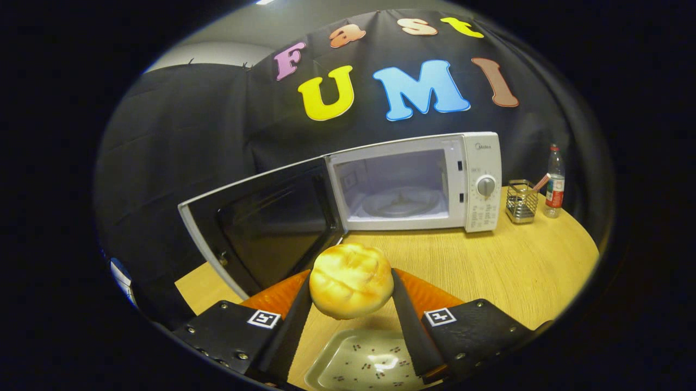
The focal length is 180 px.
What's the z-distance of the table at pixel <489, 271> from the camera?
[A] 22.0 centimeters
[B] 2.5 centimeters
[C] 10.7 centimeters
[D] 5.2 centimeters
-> [A]
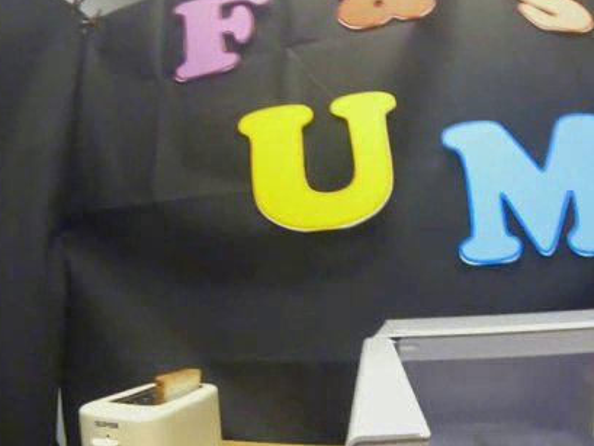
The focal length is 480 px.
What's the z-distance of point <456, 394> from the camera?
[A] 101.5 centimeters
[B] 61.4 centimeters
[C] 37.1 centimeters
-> [B]
